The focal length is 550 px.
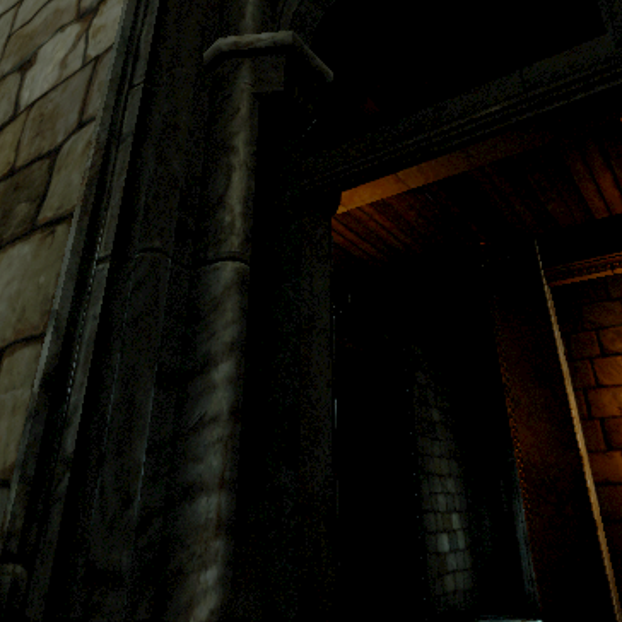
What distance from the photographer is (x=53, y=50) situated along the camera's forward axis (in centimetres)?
215

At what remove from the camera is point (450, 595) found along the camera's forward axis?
38.0ft

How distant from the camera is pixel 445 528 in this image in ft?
39.5

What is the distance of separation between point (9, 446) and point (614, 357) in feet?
23.7

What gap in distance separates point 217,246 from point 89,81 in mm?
949

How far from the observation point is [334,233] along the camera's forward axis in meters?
7.64

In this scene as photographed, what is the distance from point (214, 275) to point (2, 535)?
0.70 meters

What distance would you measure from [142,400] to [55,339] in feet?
0.97

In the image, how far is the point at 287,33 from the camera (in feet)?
5.13

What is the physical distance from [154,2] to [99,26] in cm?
38

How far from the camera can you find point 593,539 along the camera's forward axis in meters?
6.47

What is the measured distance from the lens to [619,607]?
6.46m

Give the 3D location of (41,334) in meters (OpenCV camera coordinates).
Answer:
(-0.73, 0.05, 1.49)

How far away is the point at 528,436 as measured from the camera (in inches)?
279

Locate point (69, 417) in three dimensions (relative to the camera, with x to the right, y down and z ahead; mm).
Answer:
(-550, 227, 1271)

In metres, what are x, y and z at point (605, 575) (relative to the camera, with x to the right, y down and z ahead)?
(3.04, 2.65, 6.34)

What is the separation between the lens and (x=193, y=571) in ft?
3.83
